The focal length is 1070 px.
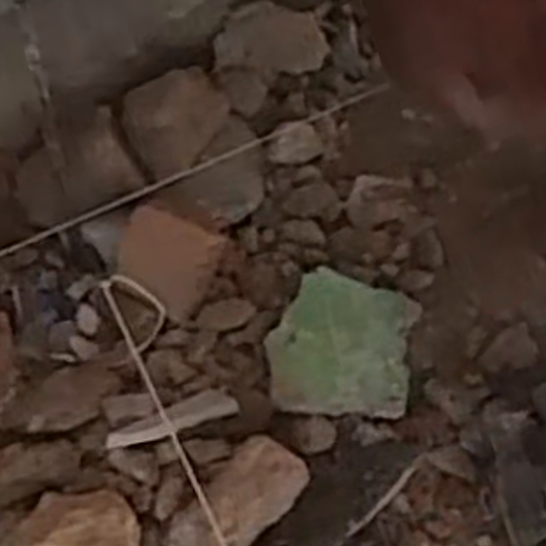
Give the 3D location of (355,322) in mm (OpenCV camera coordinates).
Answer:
(46, 27, 612)

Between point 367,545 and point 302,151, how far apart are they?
0.243 metres

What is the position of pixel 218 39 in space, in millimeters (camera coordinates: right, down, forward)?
(-35, -148, 673)

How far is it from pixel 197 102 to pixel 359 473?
23.6 cm

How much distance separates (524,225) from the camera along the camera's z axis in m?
0.667

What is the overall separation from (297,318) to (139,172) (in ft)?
0.432

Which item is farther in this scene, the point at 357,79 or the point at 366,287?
the point at 357,79

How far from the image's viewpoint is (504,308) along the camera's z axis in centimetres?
63.6

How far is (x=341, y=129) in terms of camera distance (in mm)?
680

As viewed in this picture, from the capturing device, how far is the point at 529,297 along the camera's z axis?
0.641 meters

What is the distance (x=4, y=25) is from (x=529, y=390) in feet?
1.158

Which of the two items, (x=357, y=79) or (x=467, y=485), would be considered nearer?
(x=467, y=485)

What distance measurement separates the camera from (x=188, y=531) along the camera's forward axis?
1.797ft

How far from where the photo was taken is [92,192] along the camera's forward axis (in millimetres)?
647

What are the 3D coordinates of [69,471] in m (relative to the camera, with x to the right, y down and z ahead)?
(-0.110, 0.107, 0.574)

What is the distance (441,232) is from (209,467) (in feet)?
0.658

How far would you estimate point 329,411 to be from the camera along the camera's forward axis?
591mm

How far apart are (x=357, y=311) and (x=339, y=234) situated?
0.065 m

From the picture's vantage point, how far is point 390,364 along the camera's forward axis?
59.9 cm

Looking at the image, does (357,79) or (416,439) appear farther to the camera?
(357,79)

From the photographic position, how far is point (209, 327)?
62.6 cm
